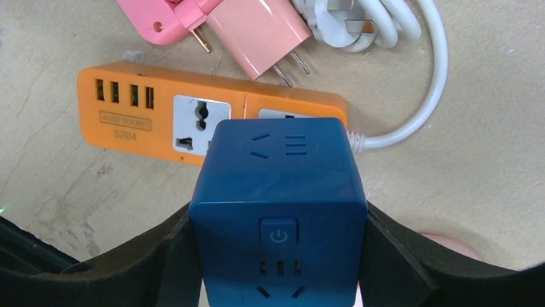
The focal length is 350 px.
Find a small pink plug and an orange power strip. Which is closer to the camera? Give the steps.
Small pink plug: pixel (257, 23), depth ≈ 18.0 cm
Orange power strip: pixel (153, 108), depth ≈ 20.0 cm
Compare the depths: 18.0 < 20.0
Closer to the camera: small pink plug
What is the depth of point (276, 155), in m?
0.13
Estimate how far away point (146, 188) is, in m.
0.25
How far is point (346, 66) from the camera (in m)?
0.20
